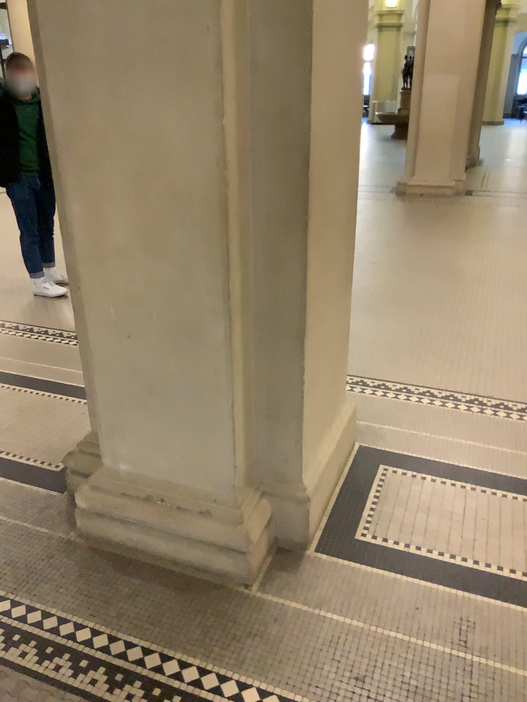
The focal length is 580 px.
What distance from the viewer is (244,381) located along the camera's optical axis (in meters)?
1.85

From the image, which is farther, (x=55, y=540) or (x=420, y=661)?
(x=55, y=540)

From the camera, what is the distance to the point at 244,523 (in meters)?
1.94

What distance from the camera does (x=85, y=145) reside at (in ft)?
5.47

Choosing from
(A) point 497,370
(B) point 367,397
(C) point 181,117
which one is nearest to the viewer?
(C) point 181,117

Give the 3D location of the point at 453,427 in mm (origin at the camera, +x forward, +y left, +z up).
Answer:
(2848, -934, -415)

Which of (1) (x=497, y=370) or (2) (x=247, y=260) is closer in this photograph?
(2) (x=247, y=260)

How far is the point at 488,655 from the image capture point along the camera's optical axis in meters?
1.69

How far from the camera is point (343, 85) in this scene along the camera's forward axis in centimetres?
184

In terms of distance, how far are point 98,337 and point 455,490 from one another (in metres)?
1.55

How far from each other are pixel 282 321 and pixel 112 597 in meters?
1.06

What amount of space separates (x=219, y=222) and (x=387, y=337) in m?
2.51

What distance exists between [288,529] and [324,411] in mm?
442

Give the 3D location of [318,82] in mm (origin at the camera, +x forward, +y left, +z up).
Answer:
(1567, -151, 705)

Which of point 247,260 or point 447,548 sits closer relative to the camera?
point 247,260

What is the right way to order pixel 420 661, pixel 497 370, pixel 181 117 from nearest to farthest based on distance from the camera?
pixel 181 117
pixel 420 661
pixel 497 370

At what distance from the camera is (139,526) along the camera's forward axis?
2072mm

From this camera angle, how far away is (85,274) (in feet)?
6.08

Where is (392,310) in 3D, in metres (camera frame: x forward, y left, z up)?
(4.39, -0.98, 0.25)

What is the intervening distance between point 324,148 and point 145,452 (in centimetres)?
117

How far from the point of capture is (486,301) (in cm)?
452

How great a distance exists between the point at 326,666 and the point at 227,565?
453mm

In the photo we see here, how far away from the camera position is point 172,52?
1463mm
